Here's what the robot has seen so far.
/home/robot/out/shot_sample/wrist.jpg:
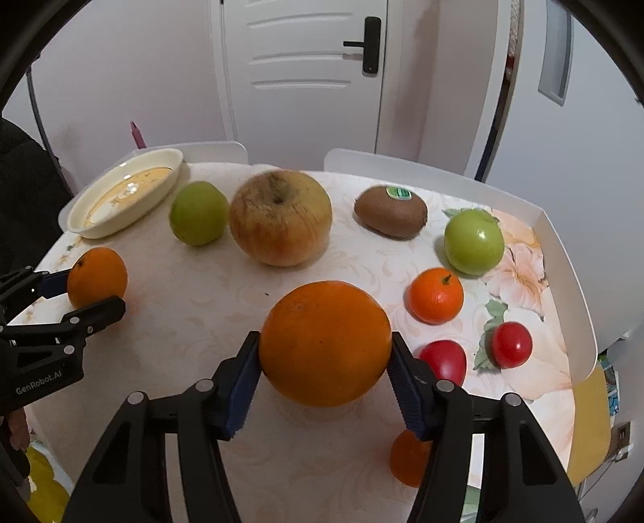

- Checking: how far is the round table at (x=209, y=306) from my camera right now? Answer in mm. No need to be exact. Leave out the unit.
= 162
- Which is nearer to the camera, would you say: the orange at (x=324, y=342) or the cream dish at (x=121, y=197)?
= orange
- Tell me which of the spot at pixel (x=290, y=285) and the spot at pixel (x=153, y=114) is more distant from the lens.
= spot at pixel (x=153, y=114)
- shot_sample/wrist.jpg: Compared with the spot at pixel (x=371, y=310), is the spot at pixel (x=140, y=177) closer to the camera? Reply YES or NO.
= NO
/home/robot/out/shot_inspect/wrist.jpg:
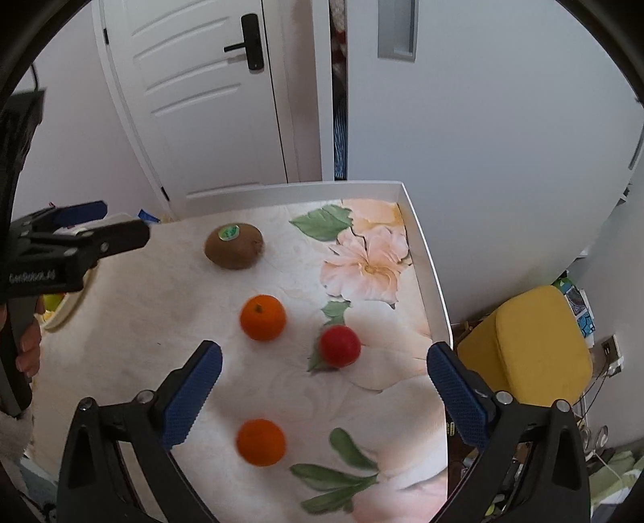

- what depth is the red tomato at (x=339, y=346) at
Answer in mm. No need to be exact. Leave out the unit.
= 173
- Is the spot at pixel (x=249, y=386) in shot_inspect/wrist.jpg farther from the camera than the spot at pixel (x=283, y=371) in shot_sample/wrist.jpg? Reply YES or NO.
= YES
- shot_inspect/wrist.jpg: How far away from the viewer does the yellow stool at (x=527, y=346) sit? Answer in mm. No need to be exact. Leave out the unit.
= 465
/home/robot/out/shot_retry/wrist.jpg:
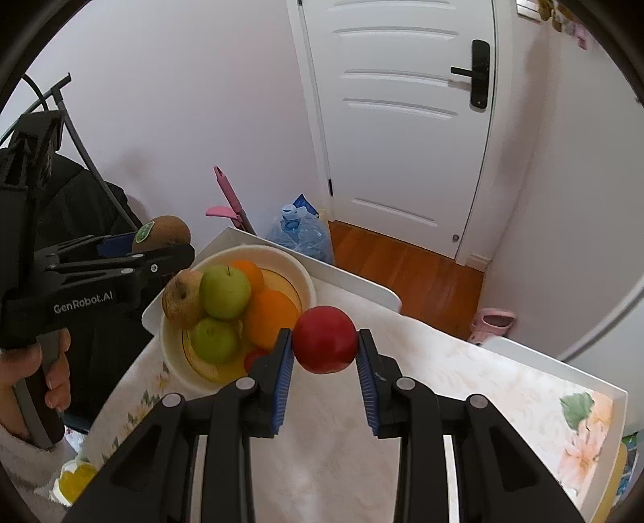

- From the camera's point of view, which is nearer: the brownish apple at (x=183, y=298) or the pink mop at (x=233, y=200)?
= brownish apple
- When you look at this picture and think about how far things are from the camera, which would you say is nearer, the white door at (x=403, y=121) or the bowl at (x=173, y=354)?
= bowl
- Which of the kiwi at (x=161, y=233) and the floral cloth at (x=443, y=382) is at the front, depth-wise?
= kiwi
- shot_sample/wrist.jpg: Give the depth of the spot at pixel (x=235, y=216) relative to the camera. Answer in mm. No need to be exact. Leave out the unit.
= 149
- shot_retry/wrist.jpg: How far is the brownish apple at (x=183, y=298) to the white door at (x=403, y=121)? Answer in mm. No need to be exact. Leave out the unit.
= 998
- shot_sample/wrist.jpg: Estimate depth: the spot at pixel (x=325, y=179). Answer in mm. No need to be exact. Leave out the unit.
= 264
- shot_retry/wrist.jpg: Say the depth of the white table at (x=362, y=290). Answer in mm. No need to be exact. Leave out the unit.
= 272
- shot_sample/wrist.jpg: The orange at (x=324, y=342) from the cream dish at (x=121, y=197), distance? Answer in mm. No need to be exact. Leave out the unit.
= 372
